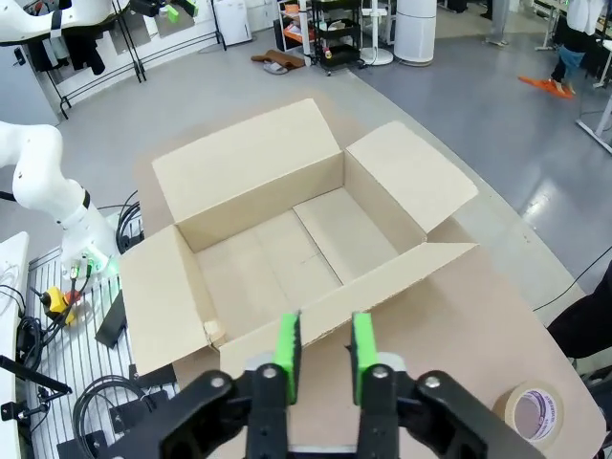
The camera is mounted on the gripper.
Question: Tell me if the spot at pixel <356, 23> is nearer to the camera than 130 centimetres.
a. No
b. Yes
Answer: a. No

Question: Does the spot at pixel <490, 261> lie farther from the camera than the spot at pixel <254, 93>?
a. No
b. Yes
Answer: a. No

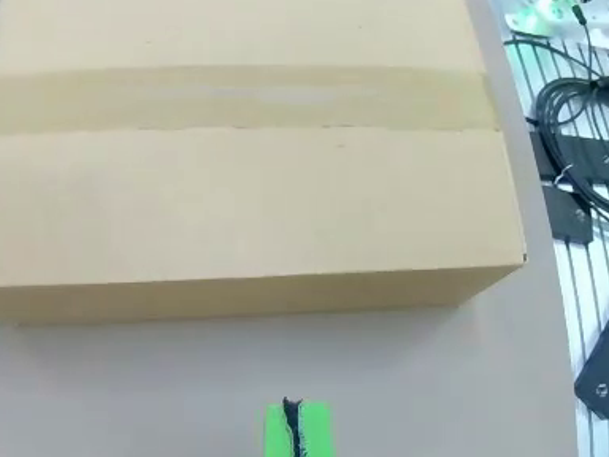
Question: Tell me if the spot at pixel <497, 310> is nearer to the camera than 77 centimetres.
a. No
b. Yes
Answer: b. Yes

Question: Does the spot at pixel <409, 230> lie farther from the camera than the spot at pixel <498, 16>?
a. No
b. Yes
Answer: a. No

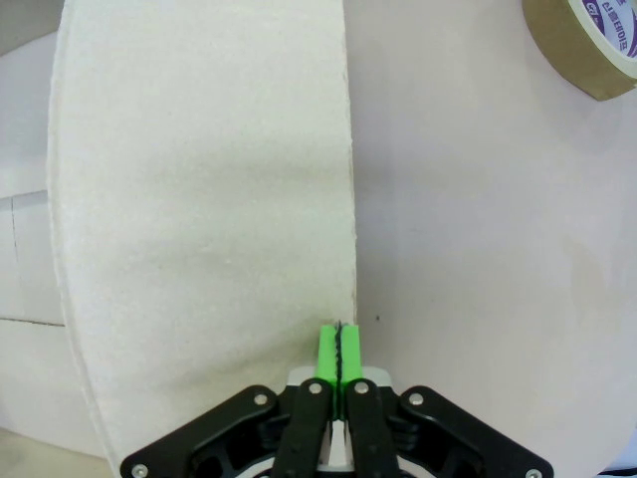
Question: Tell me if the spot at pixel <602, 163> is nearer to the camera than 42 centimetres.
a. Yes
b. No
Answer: a. Yes

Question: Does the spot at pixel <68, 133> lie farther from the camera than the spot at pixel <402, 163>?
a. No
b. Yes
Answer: a. No

